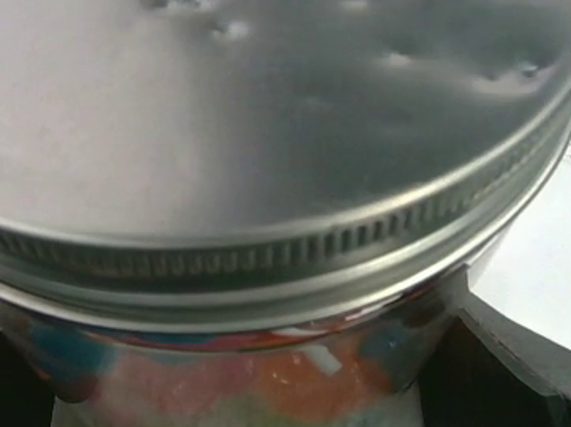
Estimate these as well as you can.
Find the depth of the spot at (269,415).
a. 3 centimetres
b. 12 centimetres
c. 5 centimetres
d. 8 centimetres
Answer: d.
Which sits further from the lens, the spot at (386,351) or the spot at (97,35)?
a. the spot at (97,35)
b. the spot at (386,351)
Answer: b.
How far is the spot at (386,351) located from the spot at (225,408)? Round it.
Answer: 2 centimetres
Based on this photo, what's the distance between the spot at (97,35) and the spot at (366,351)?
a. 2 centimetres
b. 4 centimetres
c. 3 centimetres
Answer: b.
